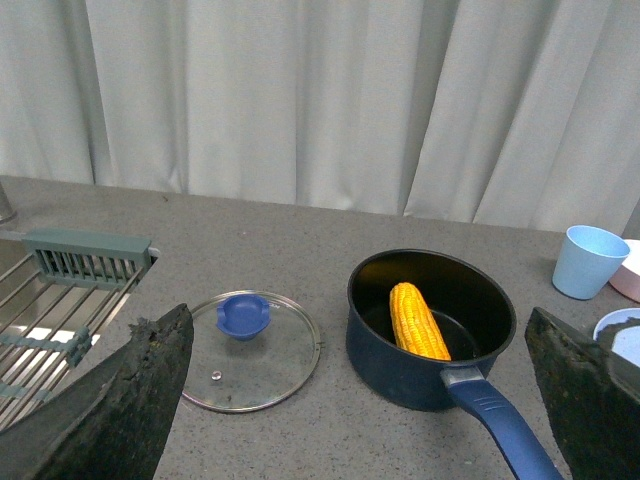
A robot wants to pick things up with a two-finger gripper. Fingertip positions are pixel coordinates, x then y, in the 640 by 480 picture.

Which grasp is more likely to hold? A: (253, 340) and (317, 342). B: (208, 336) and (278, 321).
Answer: B

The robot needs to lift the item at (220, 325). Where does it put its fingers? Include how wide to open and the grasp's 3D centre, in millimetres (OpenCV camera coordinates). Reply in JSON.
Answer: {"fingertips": [[209, 338], [280, 330]], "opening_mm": 76, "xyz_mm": [-80, 96, 433]}

